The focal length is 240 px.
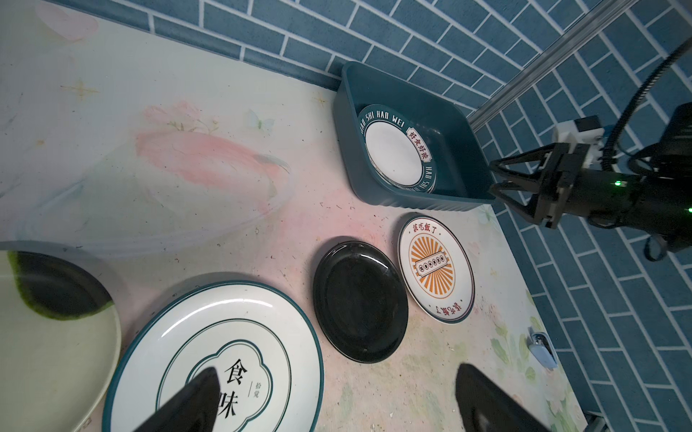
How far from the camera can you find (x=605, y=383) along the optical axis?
0.524 m

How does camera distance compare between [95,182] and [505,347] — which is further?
[505,347]

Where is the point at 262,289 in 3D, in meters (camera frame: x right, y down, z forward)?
(-0.082, 0.055, 0.269)

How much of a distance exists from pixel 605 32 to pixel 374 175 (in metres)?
0.617

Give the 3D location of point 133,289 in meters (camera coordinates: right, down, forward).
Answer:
(-0.193, 0.047, 0.230)

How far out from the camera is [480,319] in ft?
1.496

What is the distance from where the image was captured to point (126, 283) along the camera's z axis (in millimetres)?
229

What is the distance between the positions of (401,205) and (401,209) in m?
0.034

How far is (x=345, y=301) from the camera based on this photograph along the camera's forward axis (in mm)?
325

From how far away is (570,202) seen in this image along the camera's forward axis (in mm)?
300

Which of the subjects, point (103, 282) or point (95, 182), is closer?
point (103, 282)

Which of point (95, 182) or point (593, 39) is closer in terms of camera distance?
point (95, 182)

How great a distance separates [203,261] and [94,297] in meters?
0.089

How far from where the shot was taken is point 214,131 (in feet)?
1.081

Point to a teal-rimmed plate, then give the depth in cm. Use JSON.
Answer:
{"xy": [243, 328], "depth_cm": 26.1}

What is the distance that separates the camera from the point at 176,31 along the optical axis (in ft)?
1.195

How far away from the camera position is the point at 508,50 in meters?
0.539

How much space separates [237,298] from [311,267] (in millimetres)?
101
